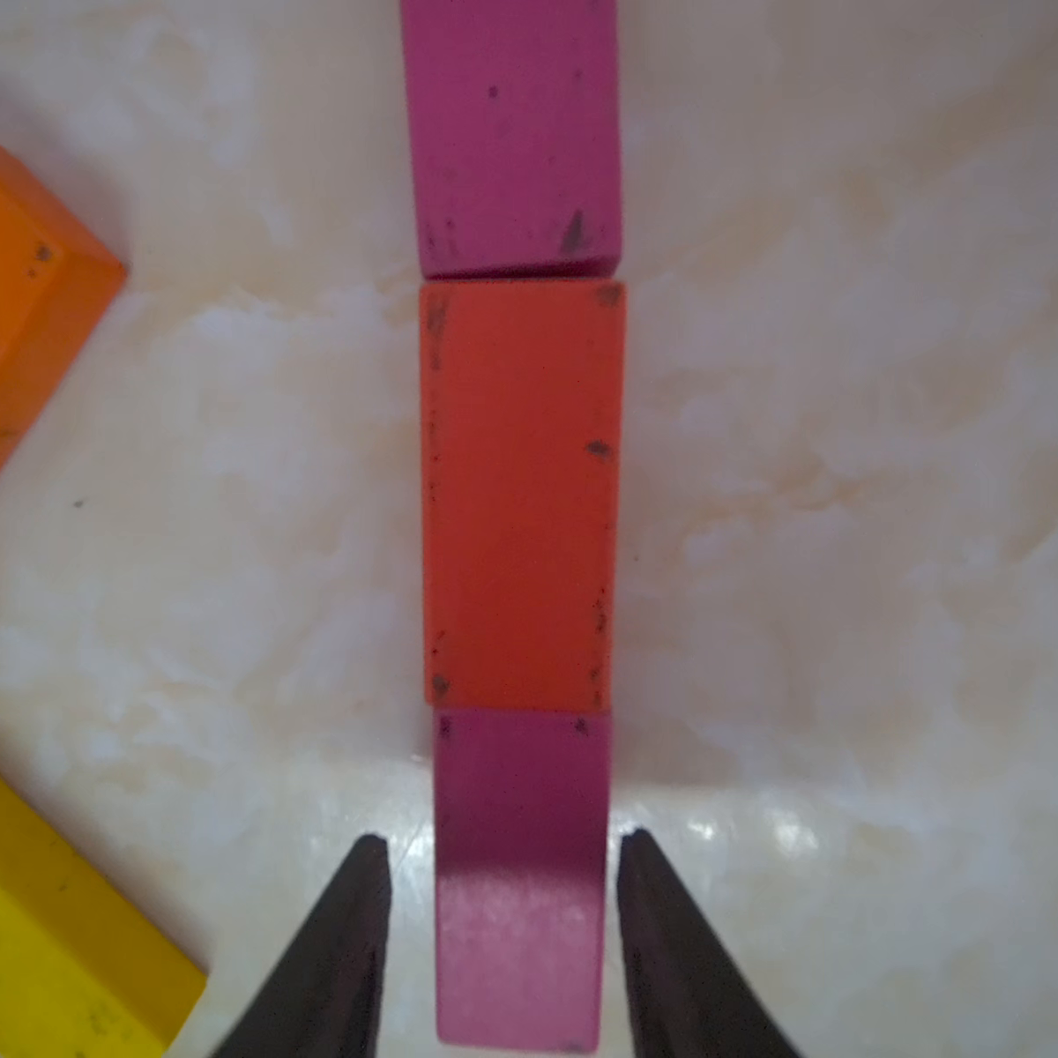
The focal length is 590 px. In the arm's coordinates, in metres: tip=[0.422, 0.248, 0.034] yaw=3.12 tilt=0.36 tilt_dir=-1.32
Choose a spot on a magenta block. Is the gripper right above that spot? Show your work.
Magenta block: at (509, 63)
Spot straight below the gripper: (497, 855)
Gap right in the image ≈ 0.002 m
Gap up in the image ≈ 0.111 m
Image right, in the arm's axes = (cos(yaw), sin(yaw)) = (cos(3.12), sin(3.12)) = (-1.000, 0.022)
Image up, in the arm's axes = (-sin(yaw), cos(yaw)) = (-0.022, -1.000)
Move = gap right × image right + gap up × image up = 0.002 × (-1.000, 0.022) + 0.111 × (-0.022, -1.000) = (-0.004, -0.111) m
Goal = tip + move = (0.422, 0.248) + (-0.004, -0.111) = (0.418, 0.137) m
Length of the move = √((-0.004)² + (-0.111)²) = 0.111 m
Lined up (within 0.02 m)? 0.111 ≥ 0.02, so no
